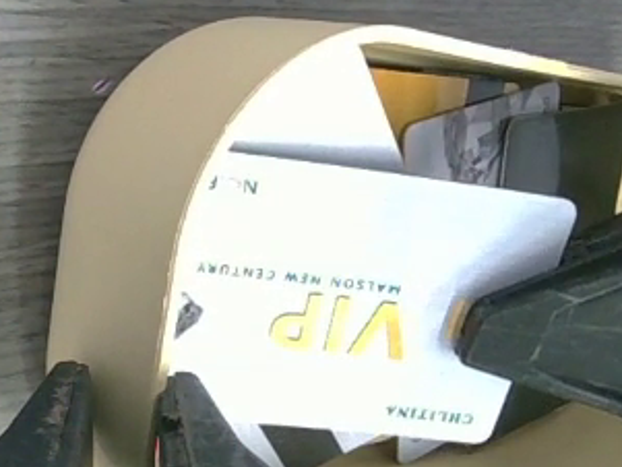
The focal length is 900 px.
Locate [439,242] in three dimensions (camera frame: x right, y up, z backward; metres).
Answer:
(0.022, -0.002, -0.171)

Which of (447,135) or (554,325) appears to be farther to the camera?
(447,135)

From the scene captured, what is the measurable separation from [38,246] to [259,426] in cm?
6.2

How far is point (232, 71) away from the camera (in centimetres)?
13.9

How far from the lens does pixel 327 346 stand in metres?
0.17

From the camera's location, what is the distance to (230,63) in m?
0.14

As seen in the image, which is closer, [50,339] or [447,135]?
[50,339]

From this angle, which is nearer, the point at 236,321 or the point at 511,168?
the point at 236,321

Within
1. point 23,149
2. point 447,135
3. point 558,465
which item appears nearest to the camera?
point 23,149

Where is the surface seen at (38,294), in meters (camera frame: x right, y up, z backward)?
(-0.051, -0.011, -0.160)

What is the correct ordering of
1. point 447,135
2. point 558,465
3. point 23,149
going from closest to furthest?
point 23,149
point 447,135
point 558,465

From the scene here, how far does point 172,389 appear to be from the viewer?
0.415 ft

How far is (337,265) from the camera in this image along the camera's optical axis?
0.17m

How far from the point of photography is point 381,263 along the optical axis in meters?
0.17

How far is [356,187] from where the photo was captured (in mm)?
162

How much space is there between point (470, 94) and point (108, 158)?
0.10m

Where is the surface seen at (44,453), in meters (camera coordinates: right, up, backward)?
(-0.030, -0.025, -0.096)

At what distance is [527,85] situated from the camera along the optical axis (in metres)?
0.22

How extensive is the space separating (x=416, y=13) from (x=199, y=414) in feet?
0.42

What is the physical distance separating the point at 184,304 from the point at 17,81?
49 millimetres

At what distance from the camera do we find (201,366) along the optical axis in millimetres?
166

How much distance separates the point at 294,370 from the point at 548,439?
4.41 inches

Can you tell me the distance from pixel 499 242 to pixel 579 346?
2.3cm
